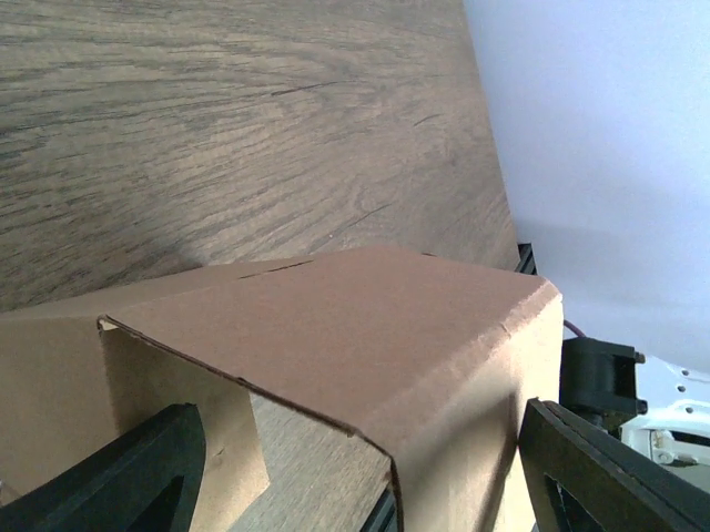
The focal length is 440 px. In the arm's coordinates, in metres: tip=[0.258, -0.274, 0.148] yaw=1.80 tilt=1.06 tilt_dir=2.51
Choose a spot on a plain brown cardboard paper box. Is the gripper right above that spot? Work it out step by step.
Plain brown cardboard paper box: at (413, 351)
Where the gripper would land: (362, 428)
Gap right in the image ≈ -0.014 m, after correcting for the viewing angle (in raw pixels, the point is right of the landing spot)
Gap up in the image ≈ 0.017 m
Image right, in the arm's axes = (cos(yaw), sin(yaw)) = (cos(1.80), sin(1.80)) = (-0.227, 0.974)
Image up, in the arm's axes = (-sin(yaw), cos(yaw)) = (-0.974, -0.227)
Move = gap right × image right + gap up × image up = -0.014 × (-0.227, 0.974) + 0.017 × (-0.974, -0.227) = (-0.013, -0.017) m
New position = tip + move = (0.258, -0.274) + (-0.013, -0.017) = (0.245, -0.291) m
Distance to move = √((-0.013)² + (-0.017)²) = 0.021 m
Lined up (within 0.02 m)? 0.021 ≥ 0.02, so no
